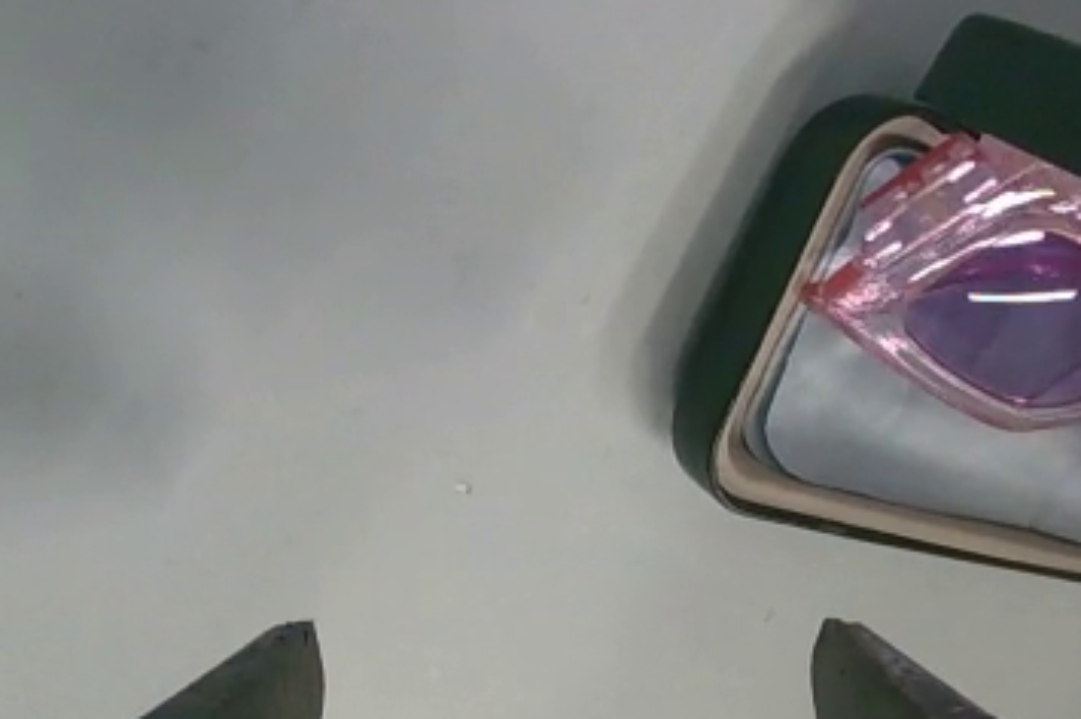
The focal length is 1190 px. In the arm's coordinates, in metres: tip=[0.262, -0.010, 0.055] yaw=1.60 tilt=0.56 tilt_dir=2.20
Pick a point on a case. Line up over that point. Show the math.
Case: pixel (765, 321)
Spot straight below the gripper: (429, 453)
Offset right in the image ~ 0.052 m
Offset up in the image ~ 0.015 m
Image right, in the arm's axes = (cos(yaw), sin(yaw)) = (cos(1.60), sin(1.60)) = (-0.029, 1.000)
Image up, in the arm's axes = (-sin(yaw), cos(yaw)) = (-1.000, -0.029)
Move = offset right * image right + offset up * image up = 0.052 * (-0.029, 1.000) + 0.015 * (-1.000, -0.029) = (-0.017, 0.052) m
Target = tip + move = (0.262, -0.010) + (-0.017, 0.052) = (0.245, 0.042) m
Length of the move = sqrt((-0.017)**2 + 0.052**2) = 0.055 m
Lined up before the move (within 0.02 m)? 0.055 >= 0.02, so no
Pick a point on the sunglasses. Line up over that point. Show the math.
Sunglasses: pixel (1024, 321)
Spot straight below the gripper: (429, 453)
Offset right in the image ~ 0.096 m
Offset up in the image ~ 0.011 m
Image right, in the arm's axes = (cos(yaw), sin(yaw)) = (cos(1.60), sin(1.60)) = (-0.029, 1.000)
Image up, in the arm's axes = (-sin(yaw), cos(yaw)) = (-1.000, -0.029)
Move = offset right * image right + offset up * image up = 0.096 * (-0.029, 1.000) + 0.011 * (-1.000, -0.029) = (-0.014, 0.096) m
Target = tip + move = (0.262, -0.010) + (-0.014, 0.096) = (0.248, 0.086) m
Length of the move = sqrt((-0.014)**2 + 0.096**2) = 0.097 m
Lined up before the move (within 0.02 m)? 0.097 >= 0.02, so no
